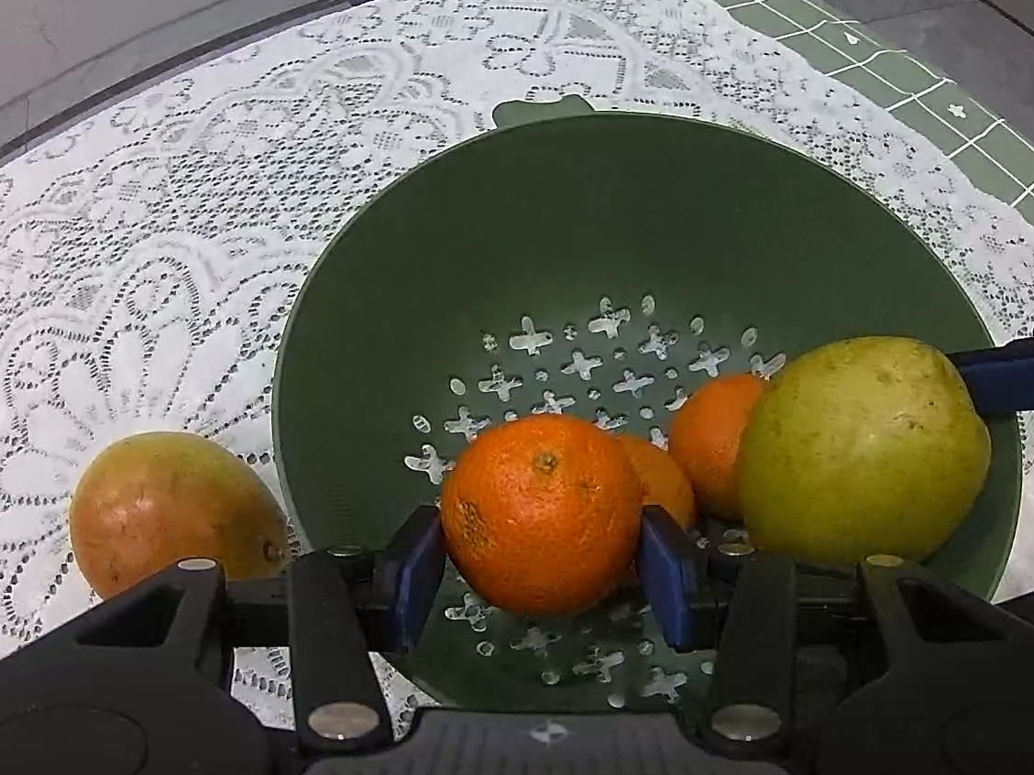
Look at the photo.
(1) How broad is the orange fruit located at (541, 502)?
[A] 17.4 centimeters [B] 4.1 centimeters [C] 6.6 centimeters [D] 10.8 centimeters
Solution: [B]
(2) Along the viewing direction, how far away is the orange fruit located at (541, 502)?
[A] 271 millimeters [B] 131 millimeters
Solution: [B]
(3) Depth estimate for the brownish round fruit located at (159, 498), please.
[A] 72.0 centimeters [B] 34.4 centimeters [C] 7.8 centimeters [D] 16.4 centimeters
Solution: [D]
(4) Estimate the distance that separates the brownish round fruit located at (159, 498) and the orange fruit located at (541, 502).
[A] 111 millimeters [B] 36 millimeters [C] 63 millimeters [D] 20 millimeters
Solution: [A]
